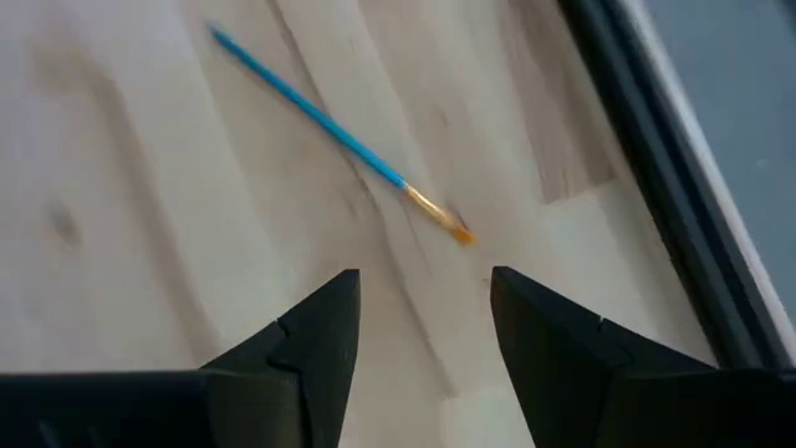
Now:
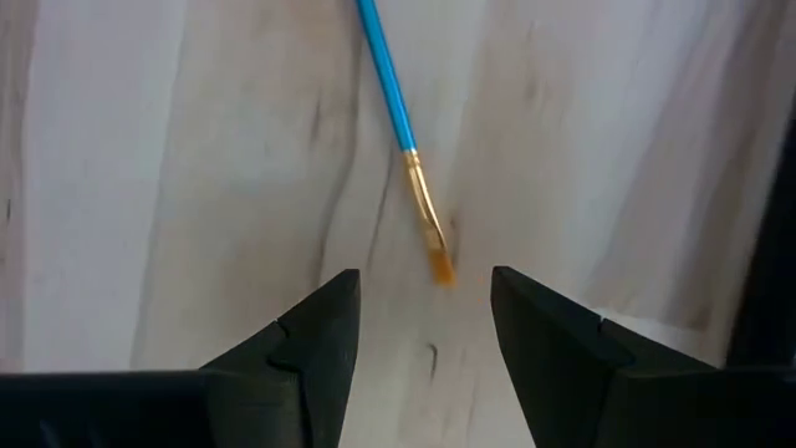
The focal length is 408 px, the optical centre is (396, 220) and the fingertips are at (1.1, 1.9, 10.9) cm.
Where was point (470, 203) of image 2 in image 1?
[453, 192]
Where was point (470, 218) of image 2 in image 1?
[459, 199]
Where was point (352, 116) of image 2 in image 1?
[365, 191]
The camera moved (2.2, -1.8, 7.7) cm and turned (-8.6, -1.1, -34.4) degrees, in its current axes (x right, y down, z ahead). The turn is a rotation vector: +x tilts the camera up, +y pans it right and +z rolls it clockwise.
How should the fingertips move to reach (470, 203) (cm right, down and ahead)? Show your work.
Match in image 1: (453, 192)
Lens distortion: small
Corrected for the turn = (453, 192) rotated by (8.6, 1.1, 34.4) degrees = (485, 173)
Parallax in y = 173 - 203 = -30 px
Pixels from centre = 173 - 220 = -47 px
Depth = (focal length * move down - pixels from centre * move ahead) / parallax = (408 * (-1.8) - (-47) * 7.7) / (-30) = (-734.4 - (-361.9)) / (-30) = -372.5 / (-30) = 12.4 cm
Right of the camera = (x - centre x) * depth / focal length = (470 - 396) * 12.4 / 408 = 2.2 cm
Down from the camera = (y - centre y) * depth / focal length = (203 - 220) * 12.4 / 408 = -0.5 cm
From the fingertips = (right, down, depth) - fingertips = (2.2, -0.5, 12.4) - (1.1, 1.9, 10.9) = (1.1, -2.4, 1.5) cm
Between the fingers? no
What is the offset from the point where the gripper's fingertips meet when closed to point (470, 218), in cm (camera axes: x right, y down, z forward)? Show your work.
Match in image 1: (459, 199)
Lens distortion: small
Corrected for the turn = (459, 199) rotated by (8.6, 1.1, 34.4) degrees = (486, 183)
Parallax in y = 183 - 218 = -35 px
Pixels from centre = 183 - 220 = -37 px
Depth = (focal length * move down - pixels from centre * move ahead) / parallax = (408 * (-1.8) - (-37) * 7.7) / (-35) = (-734.4 - (-284.9)) / (-35) = -449.5 / (-35) = 12.8 cm
Right of the camera = (x - centre x) * depth / focal length = (470 - 396) * 12.8 / 408 = 2.3 cm
Down from the camera = (y - centre y) * depth / focal length = (218 - 220) * 12.8 / 408 = -0.1 cm
From the fingertips = (right, down, depth) - fingertips = (2.3, -0.1, 12.8) - (1.1, 1.9, 10.9) = (1.2, -2.0, 1.9) cm
Between the fingers? no
